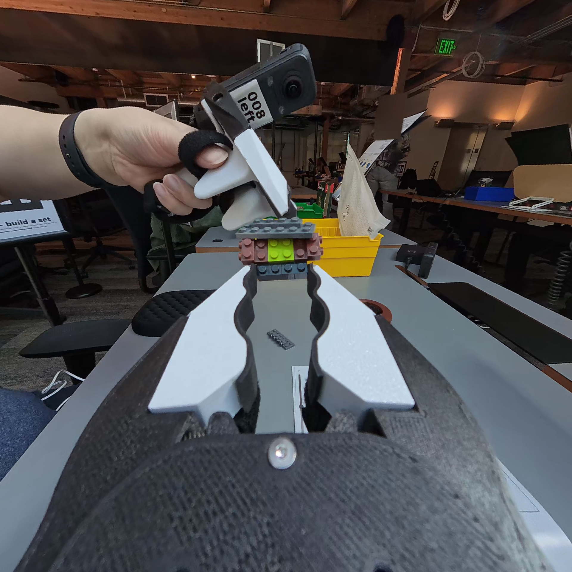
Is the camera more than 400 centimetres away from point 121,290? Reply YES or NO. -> NO
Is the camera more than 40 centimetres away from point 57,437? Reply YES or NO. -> NO
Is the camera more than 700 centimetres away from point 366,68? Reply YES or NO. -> NO
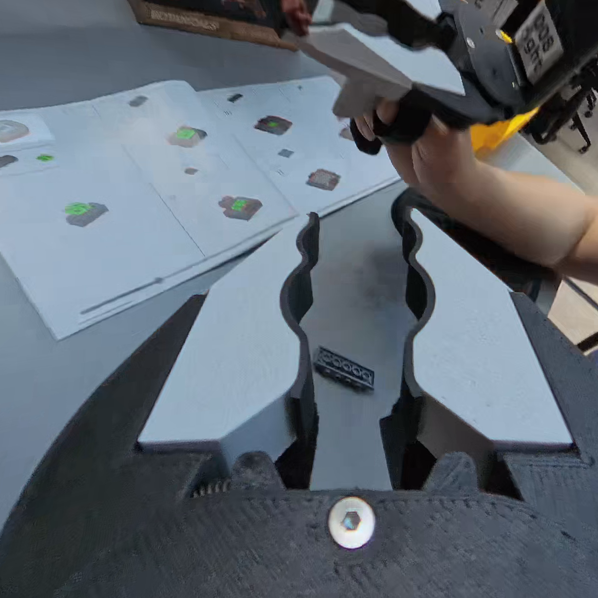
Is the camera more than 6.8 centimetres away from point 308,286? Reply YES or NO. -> YES
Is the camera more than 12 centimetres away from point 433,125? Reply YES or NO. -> YES
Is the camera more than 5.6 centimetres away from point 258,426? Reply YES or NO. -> YES
